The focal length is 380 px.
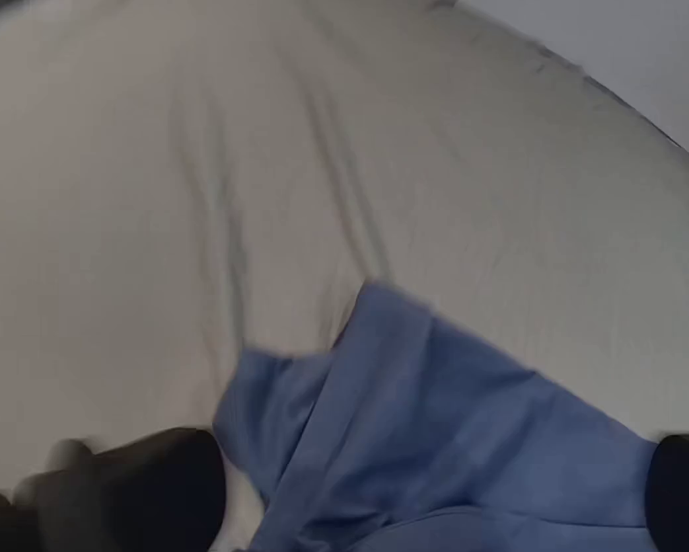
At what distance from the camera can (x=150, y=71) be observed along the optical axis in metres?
0.33

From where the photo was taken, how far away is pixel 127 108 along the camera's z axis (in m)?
0.29

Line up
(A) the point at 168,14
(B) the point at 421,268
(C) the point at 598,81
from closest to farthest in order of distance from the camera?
1. (B) the point at 421,268
2. (A) the point at 168,14
3. (C) the point at 598,81

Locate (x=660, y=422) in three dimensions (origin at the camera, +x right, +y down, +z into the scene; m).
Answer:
(0.273, 0.142, 0.237)

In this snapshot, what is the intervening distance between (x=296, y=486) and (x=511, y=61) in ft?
3.04

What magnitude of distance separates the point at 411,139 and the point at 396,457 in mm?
312

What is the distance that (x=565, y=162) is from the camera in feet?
1.54

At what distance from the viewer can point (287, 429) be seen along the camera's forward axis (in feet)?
0.59

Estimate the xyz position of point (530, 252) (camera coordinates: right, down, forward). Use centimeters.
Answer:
(17.4, -2.2, 32.2)

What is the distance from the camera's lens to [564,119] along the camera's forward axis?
0.60 m

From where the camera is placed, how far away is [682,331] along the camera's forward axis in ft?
1.05

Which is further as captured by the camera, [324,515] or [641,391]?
[641,391]

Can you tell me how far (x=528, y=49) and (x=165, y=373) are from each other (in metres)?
1.21

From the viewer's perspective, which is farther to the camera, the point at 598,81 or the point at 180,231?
the point at 598,81

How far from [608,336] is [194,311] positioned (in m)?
0.34

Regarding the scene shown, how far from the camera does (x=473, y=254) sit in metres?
0.30

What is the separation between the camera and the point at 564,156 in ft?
1.58

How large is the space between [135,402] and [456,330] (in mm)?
194

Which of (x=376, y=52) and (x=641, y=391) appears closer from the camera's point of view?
(x=641, y=391)

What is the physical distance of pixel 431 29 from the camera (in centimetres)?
68.0

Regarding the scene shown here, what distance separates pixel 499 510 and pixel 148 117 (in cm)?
38.8

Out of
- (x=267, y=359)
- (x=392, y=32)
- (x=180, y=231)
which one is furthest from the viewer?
(x=392, y=32)

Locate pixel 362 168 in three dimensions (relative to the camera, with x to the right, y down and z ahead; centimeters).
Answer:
(1.4, -9.4, 32.3)
